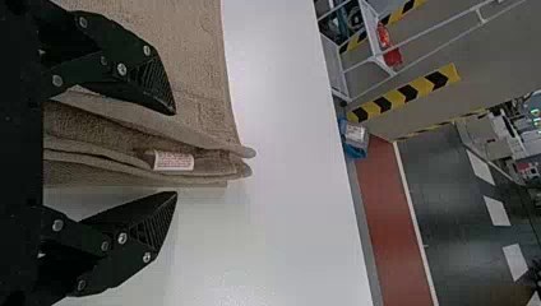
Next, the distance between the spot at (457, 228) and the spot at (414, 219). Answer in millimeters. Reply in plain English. Going straight from the spot at (457, 228) to the spot at (414, 219) covers 1344 mm.
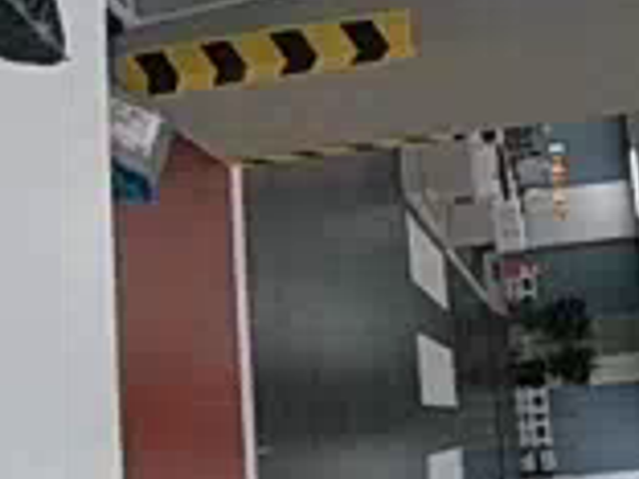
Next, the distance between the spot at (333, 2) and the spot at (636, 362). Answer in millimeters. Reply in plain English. Going straight from the spot at (333, 2) to the spot at (636, 362) covers 9378 mm.
